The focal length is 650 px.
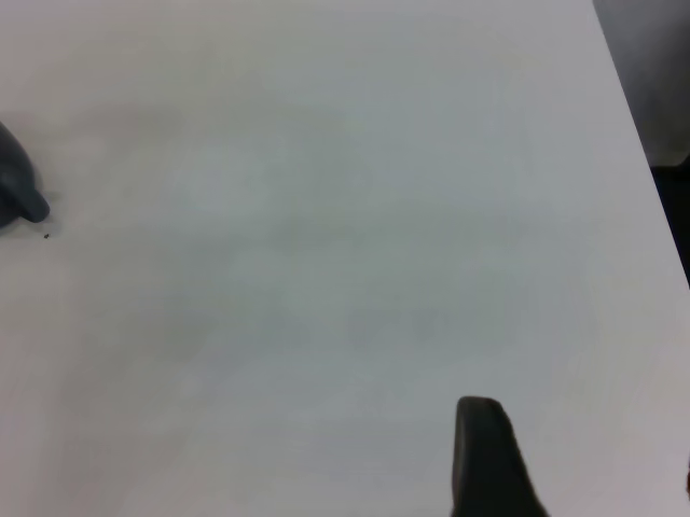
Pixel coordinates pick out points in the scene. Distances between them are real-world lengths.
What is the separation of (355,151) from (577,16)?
307mm

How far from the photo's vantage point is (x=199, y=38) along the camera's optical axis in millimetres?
682

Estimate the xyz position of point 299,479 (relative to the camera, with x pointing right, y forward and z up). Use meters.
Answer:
(-0.028, 0.464, -0.152)

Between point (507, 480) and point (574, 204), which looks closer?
point (507, 480)

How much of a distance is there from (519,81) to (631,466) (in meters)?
0.38

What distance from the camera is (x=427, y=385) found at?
1.644 ft

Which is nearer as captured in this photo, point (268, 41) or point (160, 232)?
point (160, 232)

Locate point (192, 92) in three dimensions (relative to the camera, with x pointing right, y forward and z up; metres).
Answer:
(-0.143, 0.645, 0.169)

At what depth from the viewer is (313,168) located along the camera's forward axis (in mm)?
602

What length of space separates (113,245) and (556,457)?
0.39m

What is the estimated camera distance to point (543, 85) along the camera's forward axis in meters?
0.66

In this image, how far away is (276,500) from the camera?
45.6 cm

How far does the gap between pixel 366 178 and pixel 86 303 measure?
0.26 meters

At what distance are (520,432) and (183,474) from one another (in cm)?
24.4

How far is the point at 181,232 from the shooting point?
56.4 centimetres

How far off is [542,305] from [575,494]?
14.8cm

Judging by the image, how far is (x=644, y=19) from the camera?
126.6 cm

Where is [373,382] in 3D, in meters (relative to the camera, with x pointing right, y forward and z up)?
(0.026, 0.500, -0.091)

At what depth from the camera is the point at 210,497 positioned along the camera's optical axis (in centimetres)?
45.7

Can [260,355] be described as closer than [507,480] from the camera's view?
No

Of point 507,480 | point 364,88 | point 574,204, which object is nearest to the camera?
point 507,480

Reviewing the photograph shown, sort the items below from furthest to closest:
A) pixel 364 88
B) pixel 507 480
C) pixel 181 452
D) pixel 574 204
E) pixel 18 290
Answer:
pixel 364 88 > pixel 574 204 > pixel 18 290 > pixel 181 452 > pixel 507 480

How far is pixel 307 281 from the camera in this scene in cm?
54.3
